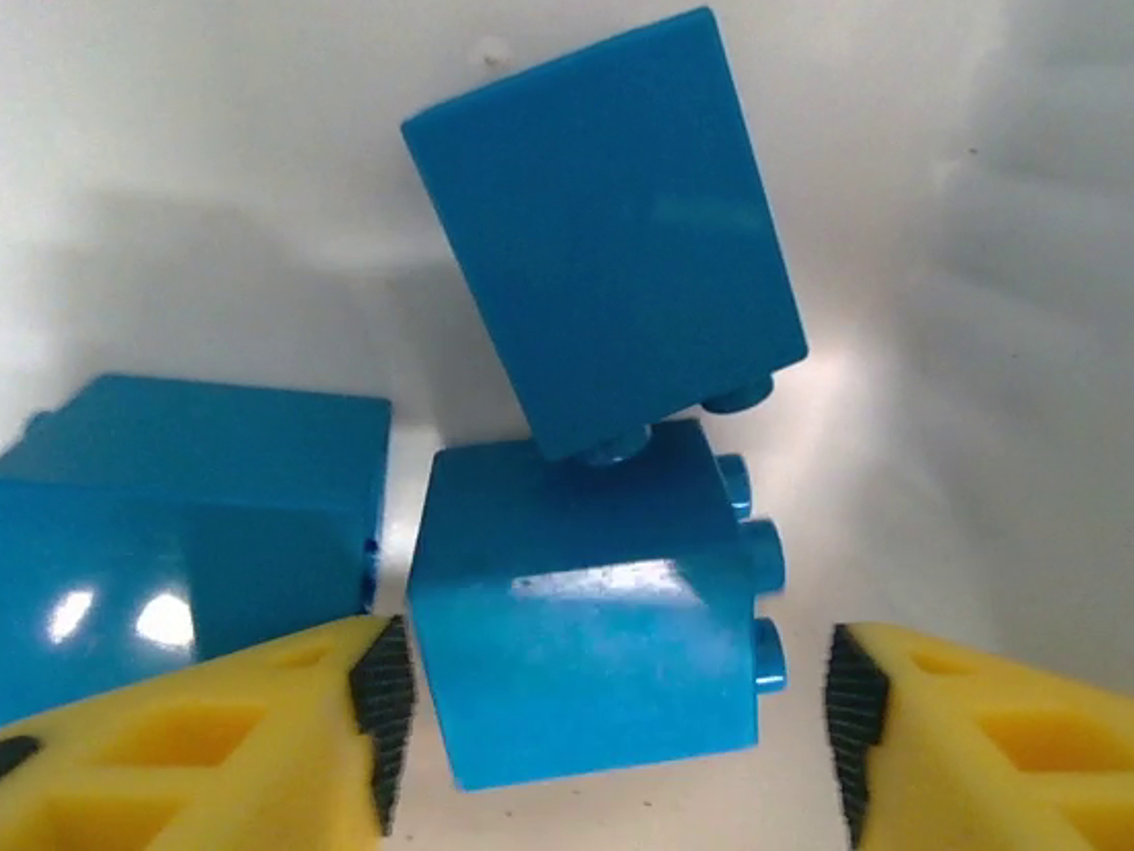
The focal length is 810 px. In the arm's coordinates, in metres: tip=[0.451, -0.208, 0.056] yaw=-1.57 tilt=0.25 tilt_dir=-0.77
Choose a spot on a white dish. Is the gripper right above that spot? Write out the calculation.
White dish: at (1038, 274)
Where the gripper would land: (617, 652)
Gap right in the image ≈ 0.058 m
Gap up in the image ≈ 0.041 m
Image right, in the arm's axes = (cos(yaw), sin(yaw)) = (cos(-1.57), sin(-1.57)) = (0.001, -1.000)
Image up, in the arm's axes = (-sin(yaw), cos(yaw)) = (1.000, 0.001)
Move = gap right * image right + gap up * image up = 0.058 * (0.001, -1.000) + 0.041 * (1.000, 0.001) = (0.041, -0.058) m
Target = tip + move = (0.451, -0.208) + (0.041, -0.058) = (0.492, -0.266) m
Length of the move = sqrt(0.041^2 + (-0.058)^2) = 0.071 m
Lined up (within 0.02 m)? 0.071 >= 0.02, so no
